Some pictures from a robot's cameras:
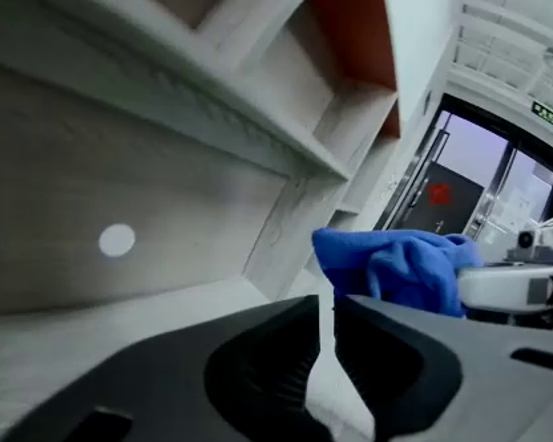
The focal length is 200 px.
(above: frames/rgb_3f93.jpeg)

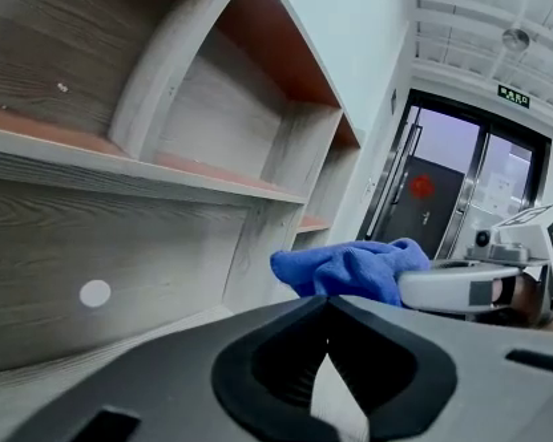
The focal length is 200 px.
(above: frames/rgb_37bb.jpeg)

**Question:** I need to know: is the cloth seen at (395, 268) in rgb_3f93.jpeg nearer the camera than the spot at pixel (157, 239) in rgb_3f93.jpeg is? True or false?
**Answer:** true

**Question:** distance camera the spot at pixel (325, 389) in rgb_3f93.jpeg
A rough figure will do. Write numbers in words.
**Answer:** twenty-nine centimetres

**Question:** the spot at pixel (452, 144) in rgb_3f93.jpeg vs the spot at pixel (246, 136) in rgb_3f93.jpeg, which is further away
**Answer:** the spot at pixel (452, 144) in rgb_3f93.jpeg

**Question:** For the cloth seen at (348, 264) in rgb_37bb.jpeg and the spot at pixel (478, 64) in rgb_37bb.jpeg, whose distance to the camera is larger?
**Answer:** the spot at pixel (478, 64) in rgb_37bb.jpeg

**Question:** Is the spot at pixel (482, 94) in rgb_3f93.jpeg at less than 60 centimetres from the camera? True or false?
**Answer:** false

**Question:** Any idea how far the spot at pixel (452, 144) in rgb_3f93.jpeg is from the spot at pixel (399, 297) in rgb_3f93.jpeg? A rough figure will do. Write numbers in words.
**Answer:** two hundred sixty-three centimetres

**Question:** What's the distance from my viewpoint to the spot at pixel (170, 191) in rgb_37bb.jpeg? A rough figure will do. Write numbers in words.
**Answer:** thirty centimetres

